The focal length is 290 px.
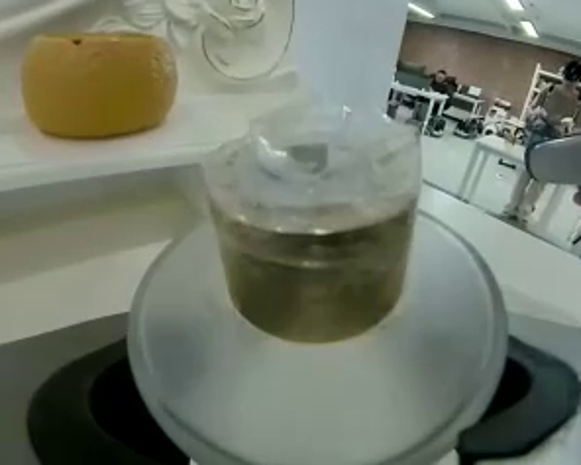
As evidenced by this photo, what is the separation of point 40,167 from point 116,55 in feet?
0.236

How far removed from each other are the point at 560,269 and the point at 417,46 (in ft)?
18.080

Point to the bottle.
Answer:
[316, 307]

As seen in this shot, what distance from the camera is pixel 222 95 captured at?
11.16 inches

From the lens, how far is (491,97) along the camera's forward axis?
4138 mm

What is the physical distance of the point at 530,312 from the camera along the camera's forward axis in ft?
0.674

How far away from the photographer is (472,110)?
4478 millimetres

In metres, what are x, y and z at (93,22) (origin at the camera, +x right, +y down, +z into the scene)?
(-0.158, -0.151, 0.168)

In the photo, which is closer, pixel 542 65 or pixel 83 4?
pixel 83 4

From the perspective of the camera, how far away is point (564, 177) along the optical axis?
0.131 meters

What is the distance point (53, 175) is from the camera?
128 millimetres

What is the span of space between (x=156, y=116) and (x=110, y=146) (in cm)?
3.8

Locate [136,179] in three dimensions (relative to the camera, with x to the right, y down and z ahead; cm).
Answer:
(-14.3, -4.4, 25.6)

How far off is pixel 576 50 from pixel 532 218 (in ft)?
13.150

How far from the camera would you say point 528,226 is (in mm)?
2164

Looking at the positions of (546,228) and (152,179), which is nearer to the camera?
(152,179)

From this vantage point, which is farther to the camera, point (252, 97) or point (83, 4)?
point (252, 97)

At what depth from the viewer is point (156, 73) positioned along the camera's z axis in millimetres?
155
